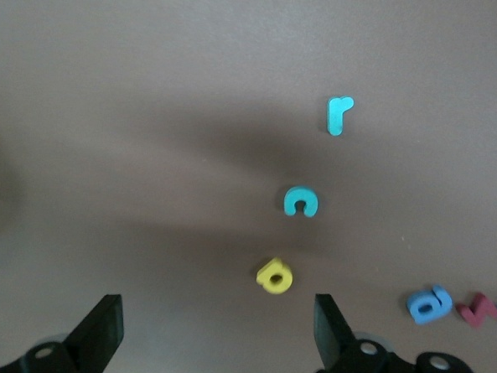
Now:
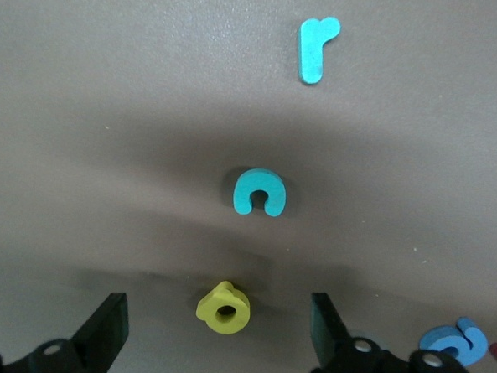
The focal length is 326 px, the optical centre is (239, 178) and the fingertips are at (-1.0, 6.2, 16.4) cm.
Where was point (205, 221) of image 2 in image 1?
[265, 219]
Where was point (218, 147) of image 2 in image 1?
[274, 172]
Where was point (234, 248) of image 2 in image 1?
[283, 236]
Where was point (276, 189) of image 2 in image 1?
[311, 199]
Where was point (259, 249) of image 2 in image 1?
[300, 237]
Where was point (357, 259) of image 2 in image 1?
[363, 246]
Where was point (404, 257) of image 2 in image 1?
[395, 245]
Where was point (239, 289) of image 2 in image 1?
[286, 263]
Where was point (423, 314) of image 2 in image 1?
[408, 282]
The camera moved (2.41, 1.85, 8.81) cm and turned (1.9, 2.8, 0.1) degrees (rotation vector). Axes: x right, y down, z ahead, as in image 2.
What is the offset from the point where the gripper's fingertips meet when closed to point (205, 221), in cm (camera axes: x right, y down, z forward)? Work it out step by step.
Same point in image 1: (265, 219)
Lens distortion: small
Corrected for the turn = (265, 219) rotated by (-1.9, -2.8, -0.1) degrees = (249, 230)
Disparity in x = 249 - 205 = 44 px
Pixels from centre = 249 - 239 = 10 px
Depth = (focal length * move right - pixels from centre * move ahead) / disparity = (326 * 2.41 - 10 * 8.81) / 44 = (785.66 - 88.1) / 44 = 697.56 / 44 = 15.9 cm
Right of the camera = (x - centre x) * depth / focal length = (205 - 239) * 15.9 / 326 = -1.7 cm
Down from the camera = (y - centre y) * depth / focal length = (221 - 178) * 15.9 / 326 = 2.1 cm
Offset = (right, down, depth) - fingertips = (-1.7, 2.1, 15.9) - (-1.0, 6.2, 16.4) = (-0.7, -4.1, -0.5) cm
Between the fingers? no
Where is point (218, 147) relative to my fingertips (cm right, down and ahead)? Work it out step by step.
Same point in image 1: (274, 172)
Lens distortion: small
Corrected for the turn = (274, 172) rotated by (-1.9, -2.8, -0.1) degrees = (258, 183)
Disparity in x = 258 - 218 = 40 px
Pixels from centre = 258 - 239 = 19 px
Depth = (focal length * move right - pixels from centre * move ahead) / disparity = (326 * 2.41 - 19 * 8.81) / 40 = (785.66 - 167.39) / 40 = 618.27 / 40 = 15.5 cm
Right of the camera = (x - centre x) * depth / focal length = (218 - 239) * 15.5 / 326 = -1.0 cm
Down from the camera = (y - centre y) * depth / focal length = (147 - 178) * 15.5 / 326 = -1.5 cm
Offset = (right, down, depth) - fingertips = (-1.0, -1.5, 15.5) - (-1.0, 6.2, 16.4) = (0.0, -7.7, -0.9) cm
Between the fingers? no
